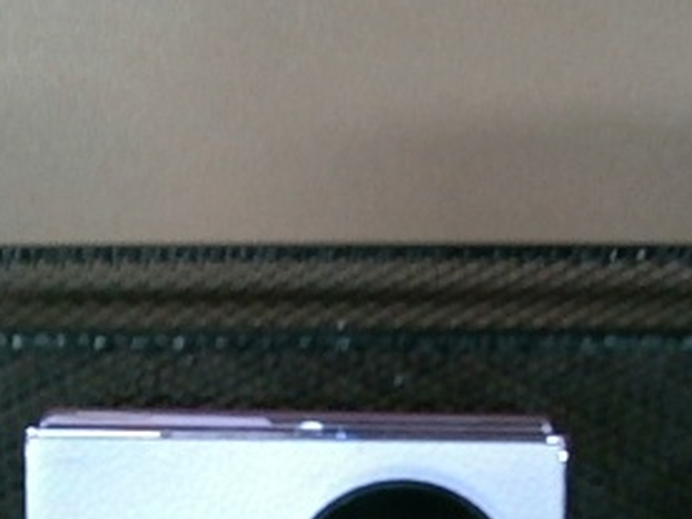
Q1. distance camera the spot at pixel x=668, y=337
Use a full sentence.
A1. The camera is separated from the spot at pixel x=668, y=337 by 16.6 centimetres.

Q2. What distance separates the spot at pixel x=597, y=204 from the camera? Use a full sentence.
A2. Measured from the camera, the spot at pixel x=597, y=204 is 20.4 centimetres away.

Q3. What's the distance from my viewpoint to the spot at pixel x=372, y=322? Use a full sentence.
A3. The camera is separated from the spot at pixel x=372, y=322 by 21.0 centimetres.

Q4. Tell me how far into the scene the spot at pixel x=678, y=191 sits, measured from the camera. Use a full sentence.
A4. From where the picture was taken, the spot at pixel x=678, y=191 is about 20.3 centimetres away.

